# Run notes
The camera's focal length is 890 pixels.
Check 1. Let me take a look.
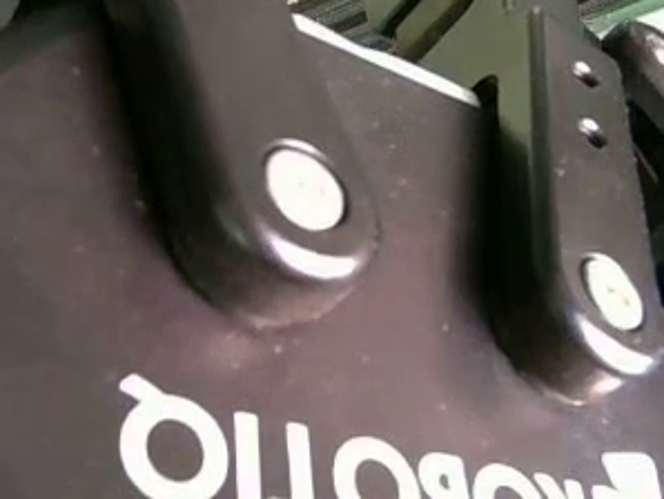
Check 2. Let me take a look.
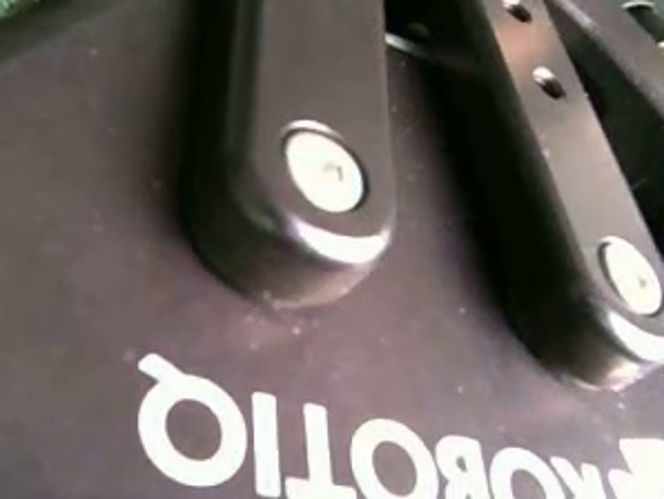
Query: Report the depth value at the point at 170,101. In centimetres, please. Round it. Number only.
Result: 8
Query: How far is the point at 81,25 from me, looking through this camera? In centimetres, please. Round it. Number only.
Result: 8
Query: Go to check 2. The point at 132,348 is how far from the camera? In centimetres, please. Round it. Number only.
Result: 7
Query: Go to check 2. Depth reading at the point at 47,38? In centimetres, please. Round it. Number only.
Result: 8
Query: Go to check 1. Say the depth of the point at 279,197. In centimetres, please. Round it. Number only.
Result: 7
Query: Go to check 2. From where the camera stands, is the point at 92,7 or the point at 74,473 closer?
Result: point at 74,473
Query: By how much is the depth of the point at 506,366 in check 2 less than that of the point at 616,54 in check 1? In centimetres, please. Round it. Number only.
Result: 5
